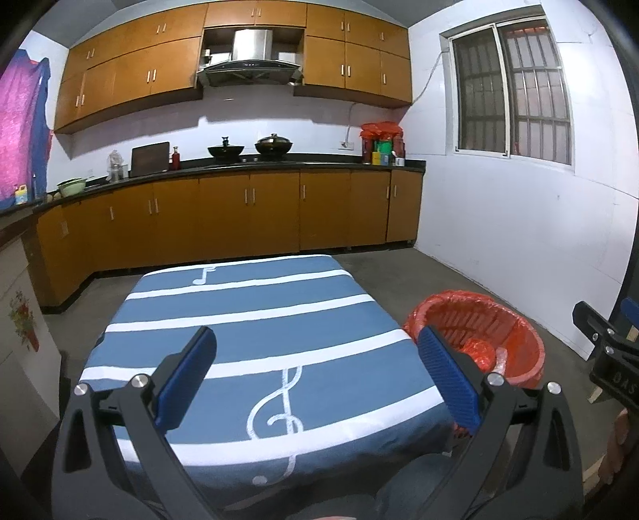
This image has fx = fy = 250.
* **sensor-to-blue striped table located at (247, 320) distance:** 0.4 metres
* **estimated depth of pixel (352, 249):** 2.2 metres
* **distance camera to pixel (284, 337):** 0.4 metres
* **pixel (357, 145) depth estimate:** 2.3 metres
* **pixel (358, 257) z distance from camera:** 2.0 metres
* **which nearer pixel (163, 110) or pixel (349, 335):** Pixel (349, 335)
